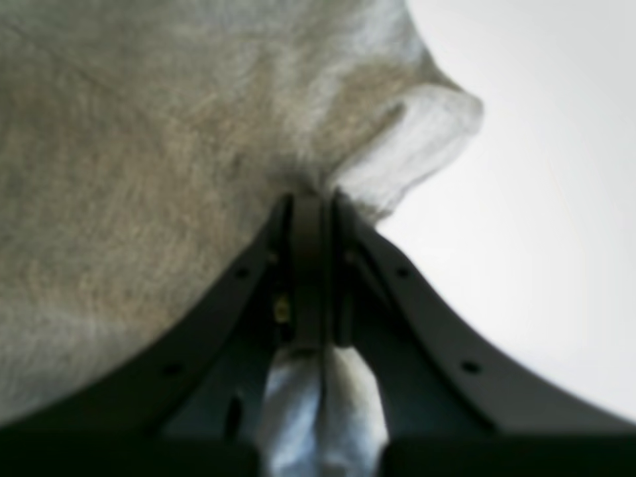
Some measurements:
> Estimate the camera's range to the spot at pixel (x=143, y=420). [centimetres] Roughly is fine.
approx. 5 centimetres
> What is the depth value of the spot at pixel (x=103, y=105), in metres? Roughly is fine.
approx. 0.13 metres
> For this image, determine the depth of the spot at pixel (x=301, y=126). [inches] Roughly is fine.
approx. 5 inches
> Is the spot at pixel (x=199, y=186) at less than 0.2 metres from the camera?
yes
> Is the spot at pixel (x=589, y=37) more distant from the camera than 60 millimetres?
yes
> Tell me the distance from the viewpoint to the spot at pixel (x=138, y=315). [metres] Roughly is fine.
approx. 0.12 metres
